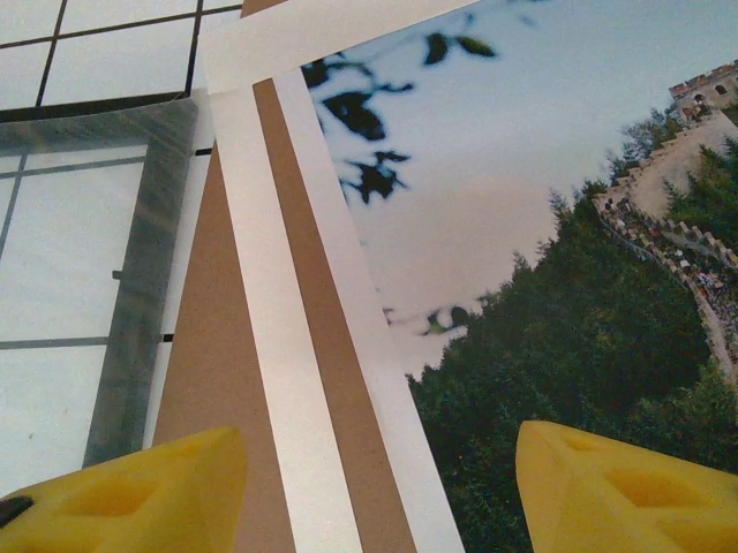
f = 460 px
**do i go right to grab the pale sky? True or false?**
true

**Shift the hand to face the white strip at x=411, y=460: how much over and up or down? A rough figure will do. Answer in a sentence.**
That's 0.01 m to the right and 0.07 m down.

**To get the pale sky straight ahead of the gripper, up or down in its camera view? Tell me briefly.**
Up.

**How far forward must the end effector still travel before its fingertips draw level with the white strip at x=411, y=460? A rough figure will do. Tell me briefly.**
Roughly 0.06 m.

